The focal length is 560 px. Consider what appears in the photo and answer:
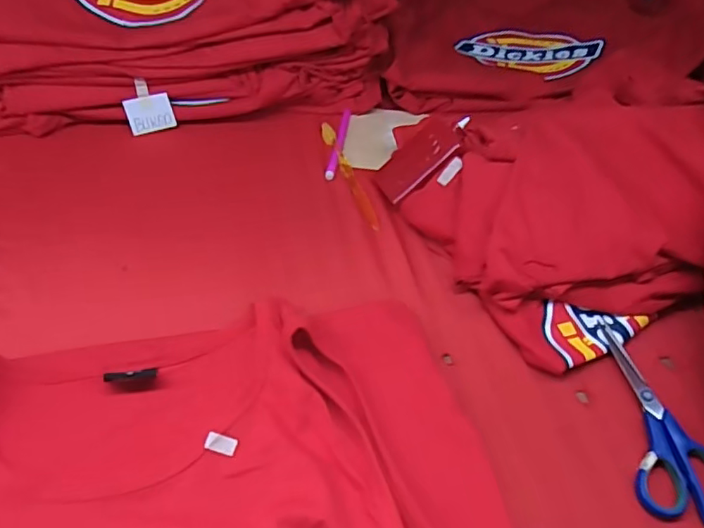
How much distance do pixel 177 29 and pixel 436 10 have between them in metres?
0.41

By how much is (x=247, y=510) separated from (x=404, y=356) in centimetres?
17.7

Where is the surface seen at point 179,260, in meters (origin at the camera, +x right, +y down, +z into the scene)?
(-0.176, -0.004, 0.571)

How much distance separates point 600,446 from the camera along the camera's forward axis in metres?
0.47

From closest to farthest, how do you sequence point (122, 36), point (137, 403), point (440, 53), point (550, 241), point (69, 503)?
point (69, 503) → point (137, 403) → point (550, 241) → point (122, 36) → point (440, 53)

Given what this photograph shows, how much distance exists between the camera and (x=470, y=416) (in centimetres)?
46.7

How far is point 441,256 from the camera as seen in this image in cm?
58.5

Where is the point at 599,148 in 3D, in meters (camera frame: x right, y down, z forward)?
(0.249, -0.116, 0.563)

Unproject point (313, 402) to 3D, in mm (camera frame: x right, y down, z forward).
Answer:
(-31, 113, 456)

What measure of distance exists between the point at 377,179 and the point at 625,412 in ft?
1.13

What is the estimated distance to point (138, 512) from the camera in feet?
1.34

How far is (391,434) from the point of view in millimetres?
444

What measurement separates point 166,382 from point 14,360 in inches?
4.83

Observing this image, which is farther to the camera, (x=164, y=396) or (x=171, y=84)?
(x=171, y=84)

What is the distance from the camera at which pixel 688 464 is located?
45.2 centimetres

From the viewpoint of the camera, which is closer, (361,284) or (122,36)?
(361,284)

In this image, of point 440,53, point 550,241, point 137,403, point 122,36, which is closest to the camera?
point 137,403

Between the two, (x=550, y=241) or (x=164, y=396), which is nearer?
(x=164, y=396)

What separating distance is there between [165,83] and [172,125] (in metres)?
0.05

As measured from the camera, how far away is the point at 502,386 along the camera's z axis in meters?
0.49

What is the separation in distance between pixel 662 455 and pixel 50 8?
0.77 metres

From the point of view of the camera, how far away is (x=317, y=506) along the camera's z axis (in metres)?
0.40

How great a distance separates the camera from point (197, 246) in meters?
0.59
